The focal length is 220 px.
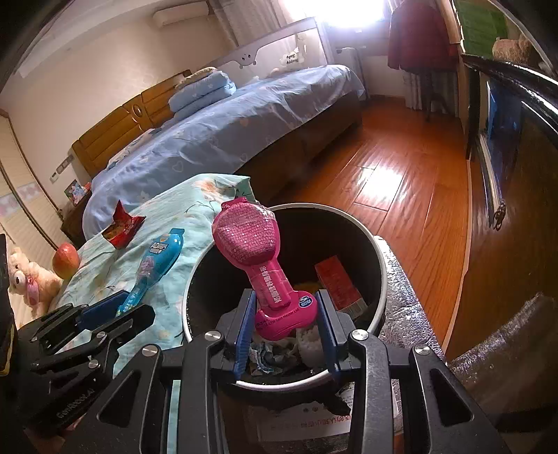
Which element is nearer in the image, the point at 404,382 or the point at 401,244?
the point at 404,382

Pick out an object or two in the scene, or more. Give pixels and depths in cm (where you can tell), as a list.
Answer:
- pink snack wrapper [251, 241]: 13.4 cm
- apple [65, 255]
- plush toy [26, 276]
- blue wrapper [157, 262]: 14.9 cm
- red carton [337, 283]: 24.9 cm
- bin [382, 279]: 15.8 cm

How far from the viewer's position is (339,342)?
0.246 feet

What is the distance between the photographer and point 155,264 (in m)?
0.15

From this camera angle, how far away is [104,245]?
0.35 metres

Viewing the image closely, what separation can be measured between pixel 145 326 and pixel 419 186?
3.557 feet

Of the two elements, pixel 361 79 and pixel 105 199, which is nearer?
pixel 105 199

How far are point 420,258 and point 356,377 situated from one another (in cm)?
71.5

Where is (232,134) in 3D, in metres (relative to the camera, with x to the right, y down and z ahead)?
(-0.184, -0.384, 0.702)

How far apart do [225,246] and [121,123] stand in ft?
8.94

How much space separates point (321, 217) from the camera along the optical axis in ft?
0.81

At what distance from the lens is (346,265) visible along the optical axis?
25.9cm

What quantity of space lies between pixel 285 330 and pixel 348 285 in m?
0.16

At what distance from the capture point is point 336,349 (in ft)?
0.24

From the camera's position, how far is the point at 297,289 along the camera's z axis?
12.20 inches

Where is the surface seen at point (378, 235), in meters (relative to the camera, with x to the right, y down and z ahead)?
(0.357, -0.017, 0.751)

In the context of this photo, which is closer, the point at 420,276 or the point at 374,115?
the point at 420,276

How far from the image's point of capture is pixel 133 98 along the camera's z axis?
1.66 metres
